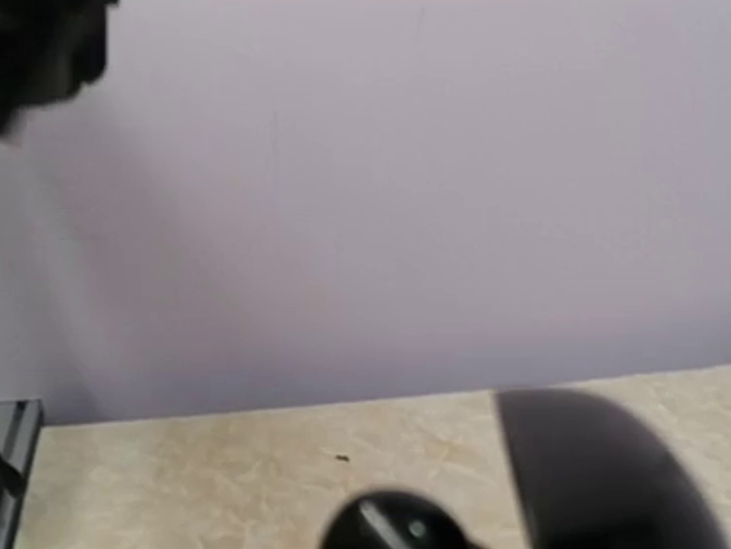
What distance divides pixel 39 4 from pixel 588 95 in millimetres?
668

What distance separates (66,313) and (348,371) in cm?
24.1

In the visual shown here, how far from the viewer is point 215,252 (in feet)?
2.562

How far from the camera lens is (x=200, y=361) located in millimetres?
809

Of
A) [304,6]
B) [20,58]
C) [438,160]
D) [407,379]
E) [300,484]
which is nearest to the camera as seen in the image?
[20,58]

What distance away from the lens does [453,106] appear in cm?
77.8

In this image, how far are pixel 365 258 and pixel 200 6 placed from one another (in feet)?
0.794

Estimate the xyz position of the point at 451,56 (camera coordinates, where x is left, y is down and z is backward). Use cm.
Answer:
(-6.8, -17.3, -76.5)

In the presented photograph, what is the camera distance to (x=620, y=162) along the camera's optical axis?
823mm

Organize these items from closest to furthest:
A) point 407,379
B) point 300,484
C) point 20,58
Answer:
point 20,58
point 300,484
point 407,379

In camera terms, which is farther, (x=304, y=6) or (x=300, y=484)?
(x=304, y=6)

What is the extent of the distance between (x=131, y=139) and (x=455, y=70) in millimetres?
260

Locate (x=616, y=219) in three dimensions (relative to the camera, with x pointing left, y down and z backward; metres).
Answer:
(-0.220, -0.048, -0.841)

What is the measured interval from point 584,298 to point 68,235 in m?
0.445

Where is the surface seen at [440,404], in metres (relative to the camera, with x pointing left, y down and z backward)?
(-0.060, 0.104, -0.779)

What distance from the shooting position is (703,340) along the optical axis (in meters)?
0.900

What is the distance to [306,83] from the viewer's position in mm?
750

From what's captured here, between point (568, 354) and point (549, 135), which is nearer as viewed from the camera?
point (549, 135)

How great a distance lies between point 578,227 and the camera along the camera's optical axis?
835 mm

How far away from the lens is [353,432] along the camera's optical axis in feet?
2.420

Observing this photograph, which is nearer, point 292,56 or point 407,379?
point 292,56

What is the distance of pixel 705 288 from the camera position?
34.74 inches

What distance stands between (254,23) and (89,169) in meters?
0.169
